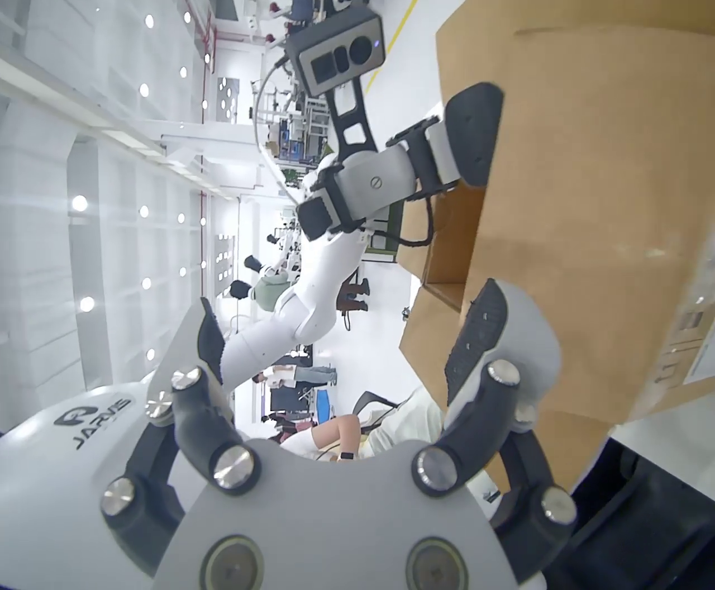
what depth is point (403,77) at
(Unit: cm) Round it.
Depth: 231 centimetres.
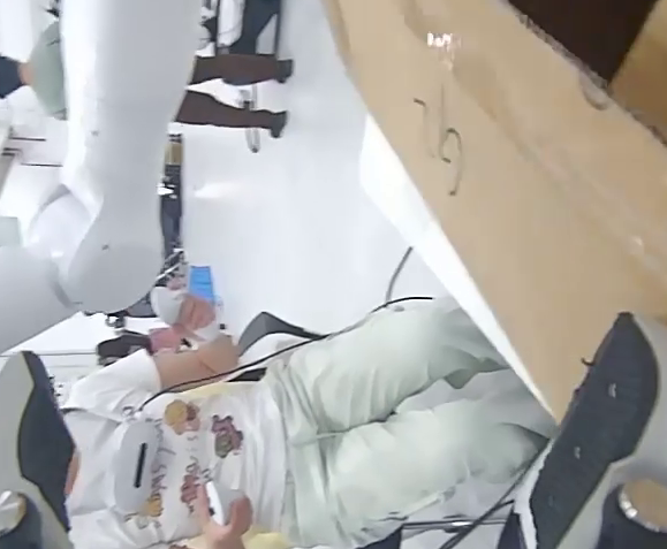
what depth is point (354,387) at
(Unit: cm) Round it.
Depth: 96 centimetres.
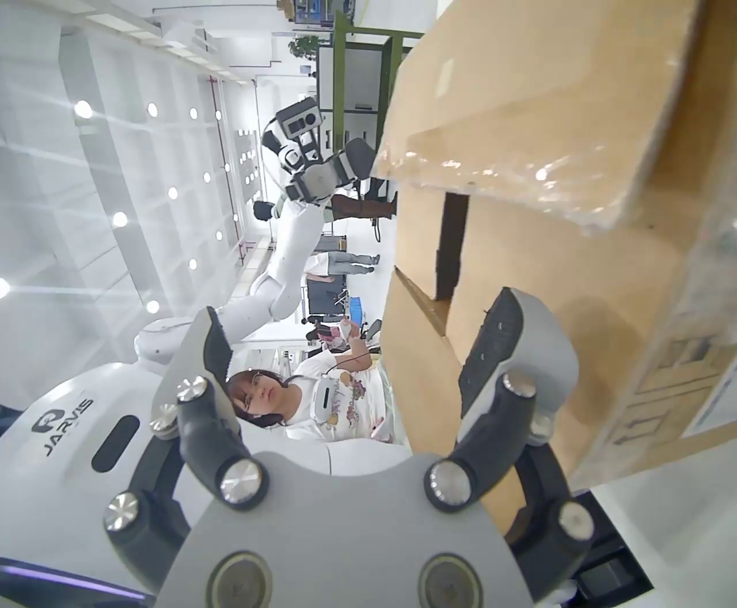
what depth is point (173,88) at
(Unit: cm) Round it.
Depth: 476 centimetres.
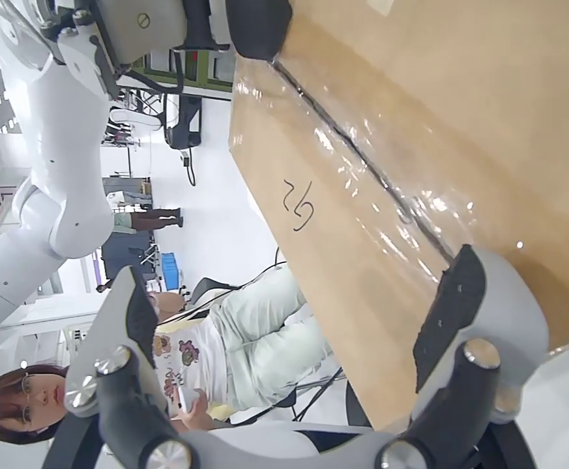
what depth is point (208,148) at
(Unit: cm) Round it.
Depth: 317 centimetres.
